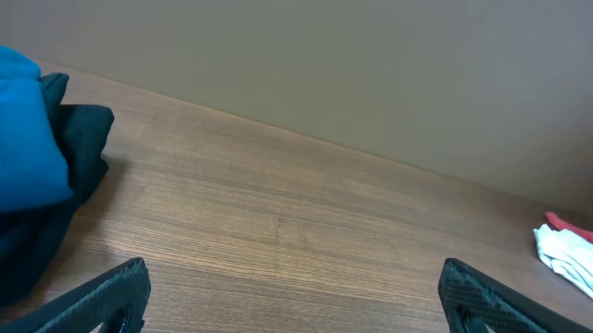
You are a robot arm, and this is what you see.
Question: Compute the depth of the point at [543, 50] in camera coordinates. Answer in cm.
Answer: 56

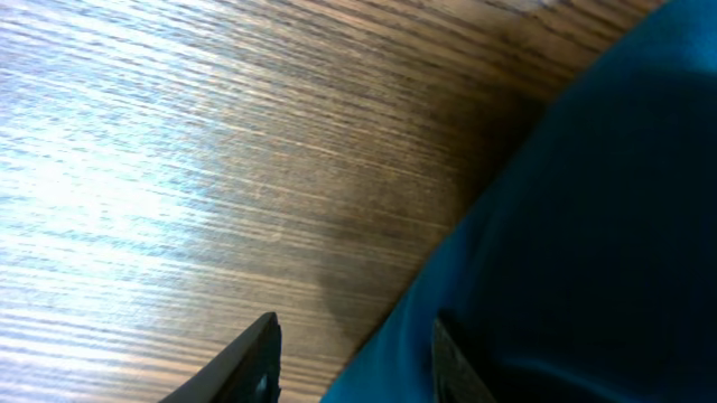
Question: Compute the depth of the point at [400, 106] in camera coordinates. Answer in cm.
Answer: 10

